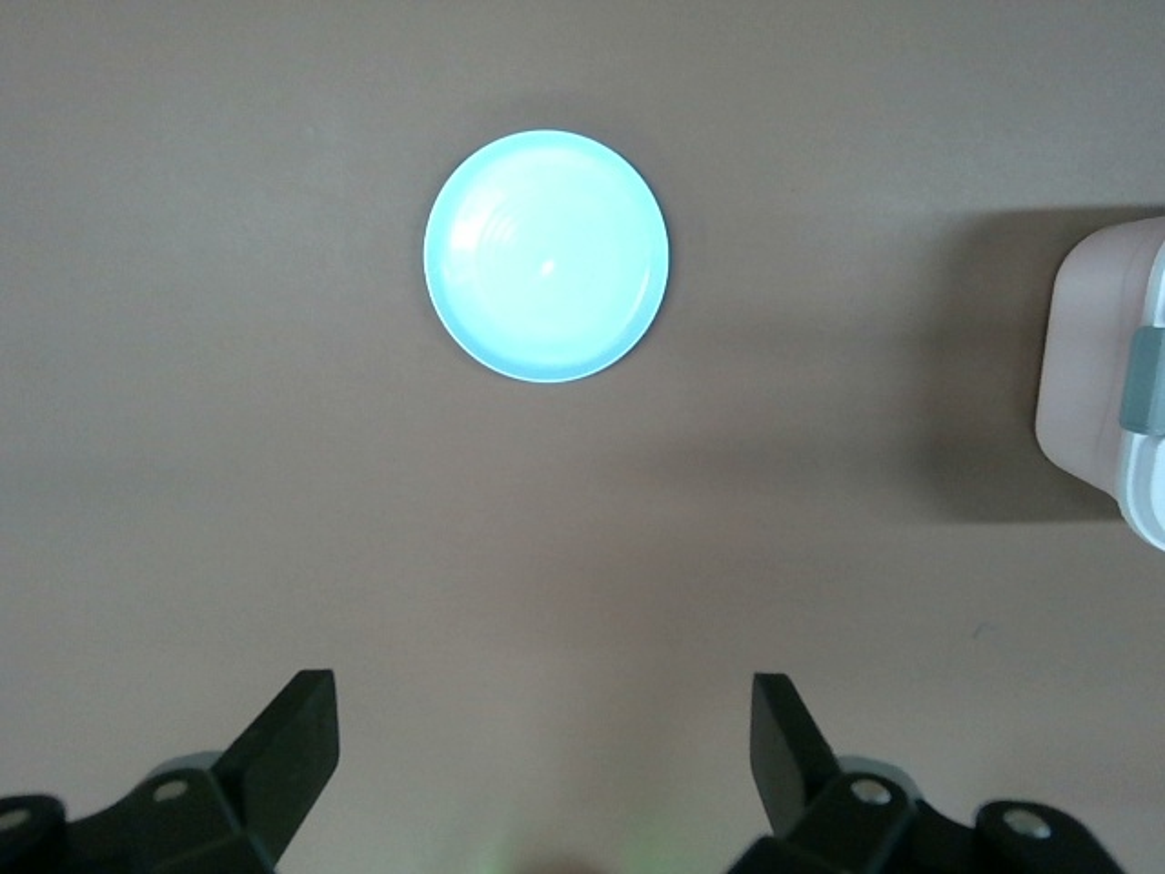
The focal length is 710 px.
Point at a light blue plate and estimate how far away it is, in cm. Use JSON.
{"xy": [543, 235], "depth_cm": 54.2}
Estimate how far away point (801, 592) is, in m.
0.623
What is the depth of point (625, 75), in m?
0.521
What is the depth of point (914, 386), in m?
0.579
